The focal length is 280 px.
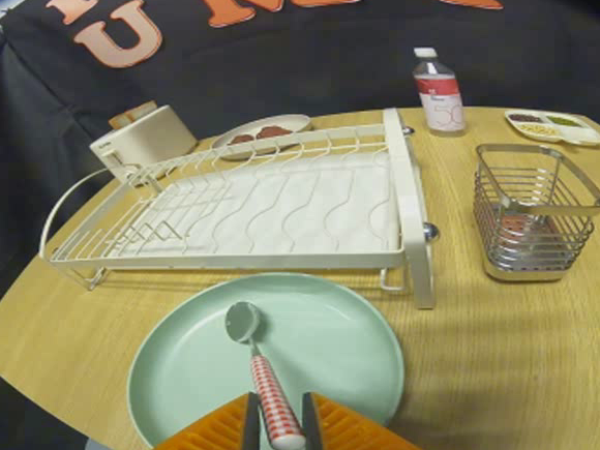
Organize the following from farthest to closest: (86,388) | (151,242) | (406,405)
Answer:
(151,242) > (86,388) > (406,405)

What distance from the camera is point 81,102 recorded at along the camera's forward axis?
78.5 cm

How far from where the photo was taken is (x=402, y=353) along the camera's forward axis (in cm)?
19.2

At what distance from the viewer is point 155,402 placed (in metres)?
0.184

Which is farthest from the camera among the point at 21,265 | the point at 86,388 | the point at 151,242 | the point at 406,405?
the point at 21,265

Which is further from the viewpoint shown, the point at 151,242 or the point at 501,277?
the point at 151,242

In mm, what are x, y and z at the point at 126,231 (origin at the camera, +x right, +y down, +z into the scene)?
(-301, 5, 425)

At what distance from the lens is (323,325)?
22.3 centimetres

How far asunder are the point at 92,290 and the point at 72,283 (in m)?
0.099

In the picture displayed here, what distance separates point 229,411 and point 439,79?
48.2 cm

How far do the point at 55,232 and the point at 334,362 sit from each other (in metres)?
1.071

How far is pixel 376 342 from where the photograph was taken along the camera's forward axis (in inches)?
7.77

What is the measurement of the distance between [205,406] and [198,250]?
0.661 ft

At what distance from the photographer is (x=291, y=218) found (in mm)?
354

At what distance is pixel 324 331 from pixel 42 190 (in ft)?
3.528

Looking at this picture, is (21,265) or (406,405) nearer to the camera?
(406,405)

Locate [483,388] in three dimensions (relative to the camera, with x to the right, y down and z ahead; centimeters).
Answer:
(13.6, 10.8, 15.1)

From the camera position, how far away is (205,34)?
2.104 feet

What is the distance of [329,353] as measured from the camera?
8.03 inches

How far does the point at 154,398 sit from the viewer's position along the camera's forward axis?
18.6 cm

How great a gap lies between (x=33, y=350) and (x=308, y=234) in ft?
1.568

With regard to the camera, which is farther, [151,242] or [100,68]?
[100,68]

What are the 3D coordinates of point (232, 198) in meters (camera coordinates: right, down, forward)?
(-0.103, -0.042, 0.419)
